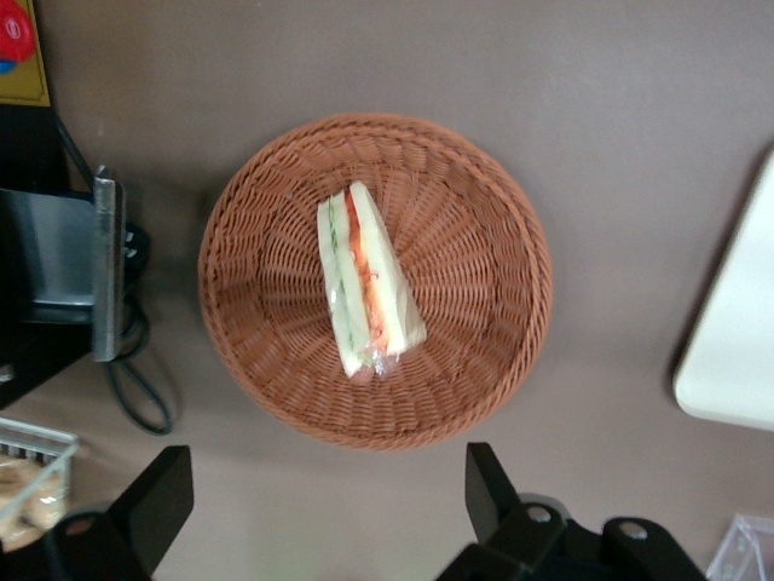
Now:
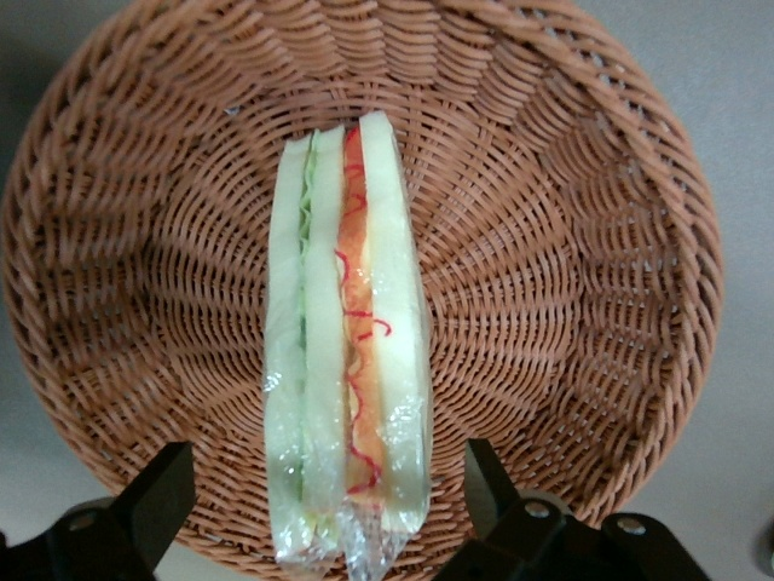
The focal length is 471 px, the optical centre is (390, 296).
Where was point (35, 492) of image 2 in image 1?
[212, 438]
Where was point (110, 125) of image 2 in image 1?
[239, 216]
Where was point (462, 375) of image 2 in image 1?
[437, 307]
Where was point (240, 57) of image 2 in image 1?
[290, 172]
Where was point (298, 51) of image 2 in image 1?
[315, 163]
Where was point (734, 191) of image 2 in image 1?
[559, 175]
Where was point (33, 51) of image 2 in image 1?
[191, 190]
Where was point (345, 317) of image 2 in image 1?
[359, 276]
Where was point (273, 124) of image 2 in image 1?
[310, 197]
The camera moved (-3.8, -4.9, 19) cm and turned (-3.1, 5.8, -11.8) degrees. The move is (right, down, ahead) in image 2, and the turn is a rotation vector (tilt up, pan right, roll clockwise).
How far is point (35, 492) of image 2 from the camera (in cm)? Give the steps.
Same point in image 1: (212, 438)
Lens distortion: small
With the camera's turn undone = (212, 438) rotated by (3.1, -5.8, 11.8) degrees = (134, 371)
Parallax in y = 371 - 492 = -121 px
Pixels from centre = 371 - 296 = 75 px
Depth = (focal length * move down - pixels from centre * move ahead) / parallax = (471 * (-4.9) - 75 * 19) / (-121) = (-2307.9 - 1425) / (-121) = -3732.9 / (-121) = 30.9 cm
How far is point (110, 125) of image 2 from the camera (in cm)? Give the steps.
Same point in image 1: (239, 216)
Lens distortion: small
With the camera's turn undone = (239, 216) rotated by (3.1, -5.8, 11.8) degrees = (206, 150)
Parallax in x = 206 - 110 = 96 px
Pixels from centre = 206 - 390 = -184 px
Depth = (focal length * move right - pixels from centre * move ahead) / parallax = (471 * (-3.8) - (-184) * 19) / 96 = (-1789.8 - (-3496)) / 96 = 1706.2 / 96 = 17.8 cm
